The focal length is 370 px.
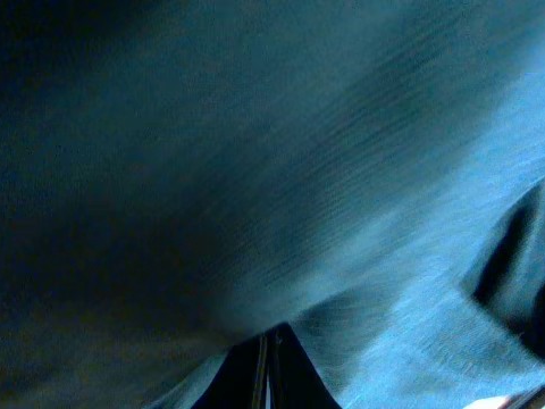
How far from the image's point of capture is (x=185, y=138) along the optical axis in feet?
0.271

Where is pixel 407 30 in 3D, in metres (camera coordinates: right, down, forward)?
(0.033, -0.043, 0.090)

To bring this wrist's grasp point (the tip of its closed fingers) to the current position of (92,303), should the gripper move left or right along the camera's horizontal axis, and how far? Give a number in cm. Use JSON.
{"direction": "left", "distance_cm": 4.3}

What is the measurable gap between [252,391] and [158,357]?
0.049 metres

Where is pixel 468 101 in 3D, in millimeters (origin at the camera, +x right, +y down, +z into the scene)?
(57, -30, 107)

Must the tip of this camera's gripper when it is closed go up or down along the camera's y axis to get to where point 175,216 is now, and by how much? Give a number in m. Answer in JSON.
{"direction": "up", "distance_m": 0.031}

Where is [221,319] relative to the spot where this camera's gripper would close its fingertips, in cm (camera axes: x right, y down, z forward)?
(-1.2, -0.3, 0.3)

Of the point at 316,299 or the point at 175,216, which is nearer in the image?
the point at 175,216

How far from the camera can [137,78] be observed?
0.247 ft

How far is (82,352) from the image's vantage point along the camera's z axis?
3.65 inches

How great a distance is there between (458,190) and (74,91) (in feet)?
0.372

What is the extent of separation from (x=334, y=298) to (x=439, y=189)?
0.048 meters

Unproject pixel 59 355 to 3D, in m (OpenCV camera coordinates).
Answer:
(-0.053, 0.037, 0.091)

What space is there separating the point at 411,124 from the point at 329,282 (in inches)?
2.00

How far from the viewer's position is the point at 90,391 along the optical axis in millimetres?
97

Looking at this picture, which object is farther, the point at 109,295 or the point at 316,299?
the point at 316,299

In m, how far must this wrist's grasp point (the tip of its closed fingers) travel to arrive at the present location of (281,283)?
0.014

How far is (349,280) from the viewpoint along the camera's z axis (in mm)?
116

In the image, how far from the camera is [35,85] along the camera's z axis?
0.230 ft

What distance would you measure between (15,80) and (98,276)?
0.045 m

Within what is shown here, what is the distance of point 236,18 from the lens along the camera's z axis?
0.075 meters

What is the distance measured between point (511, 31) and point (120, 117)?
0.107m

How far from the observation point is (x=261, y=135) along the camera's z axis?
87mm

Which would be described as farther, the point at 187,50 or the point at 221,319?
the point at 221,319

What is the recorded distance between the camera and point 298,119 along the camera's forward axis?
0.289 ft
